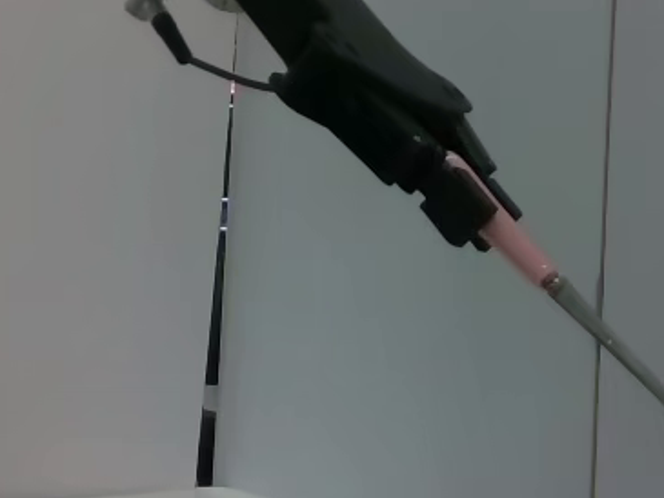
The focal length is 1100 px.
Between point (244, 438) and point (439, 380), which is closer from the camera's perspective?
point (439, 380)

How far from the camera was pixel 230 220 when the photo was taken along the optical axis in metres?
0.995

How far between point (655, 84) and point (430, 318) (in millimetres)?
243

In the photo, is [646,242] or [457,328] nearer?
[646,242]

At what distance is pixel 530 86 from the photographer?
755 millimetres

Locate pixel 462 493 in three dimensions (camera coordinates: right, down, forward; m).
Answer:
(0.093, 0.173, 0.779)

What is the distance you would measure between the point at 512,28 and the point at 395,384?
0.279 metres

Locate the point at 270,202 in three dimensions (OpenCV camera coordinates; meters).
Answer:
(-0.053, -0.040, 0.959)

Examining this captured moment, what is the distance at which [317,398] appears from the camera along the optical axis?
89.8 centimetres

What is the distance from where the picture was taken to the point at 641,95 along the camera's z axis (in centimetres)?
68.8

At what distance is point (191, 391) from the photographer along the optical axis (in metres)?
0.964

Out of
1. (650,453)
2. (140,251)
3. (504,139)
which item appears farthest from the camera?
(140,251)

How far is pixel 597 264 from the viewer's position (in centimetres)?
70.5

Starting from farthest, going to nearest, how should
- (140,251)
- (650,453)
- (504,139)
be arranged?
(140,251), (504,139), (650,453)

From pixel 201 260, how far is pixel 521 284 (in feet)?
1.072

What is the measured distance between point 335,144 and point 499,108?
6.77 inches

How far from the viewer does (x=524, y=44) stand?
76.2 centimetres

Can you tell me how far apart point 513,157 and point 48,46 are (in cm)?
37.3

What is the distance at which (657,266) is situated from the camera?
67.2 cm

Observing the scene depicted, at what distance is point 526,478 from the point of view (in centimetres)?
73.8

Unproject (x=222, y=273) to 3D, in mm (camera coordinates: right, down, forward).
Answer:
(-97, 22, 993)

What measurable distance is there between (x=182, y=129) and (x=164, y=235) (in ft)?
0.302

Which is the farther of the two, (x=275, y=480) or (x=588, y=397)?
(x=275, y=480)
